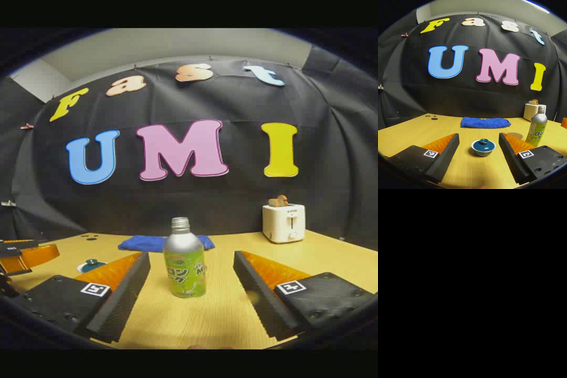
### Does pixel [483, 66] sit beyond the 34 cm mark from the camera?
Yes

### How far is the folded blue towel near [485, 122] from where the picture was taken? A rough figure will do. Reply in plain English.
Estimated at 53 cm.

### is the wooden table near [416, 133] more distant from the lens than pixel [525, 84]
No

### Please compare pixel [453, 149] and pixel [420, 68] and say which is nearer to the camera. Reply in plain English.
That's pixel [453, 149].

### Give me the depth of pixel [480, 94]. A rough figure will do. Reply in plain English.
Roughly 66 cm from the viewpoint.

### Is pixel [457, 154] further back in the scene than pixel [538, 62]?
No

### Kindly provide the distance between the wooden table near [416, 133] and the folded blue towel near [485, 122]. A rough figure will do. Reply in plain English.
I get 43 cm.

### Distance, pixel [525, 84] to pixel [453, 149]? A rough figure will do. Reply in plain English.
That's roughly 77 cm.

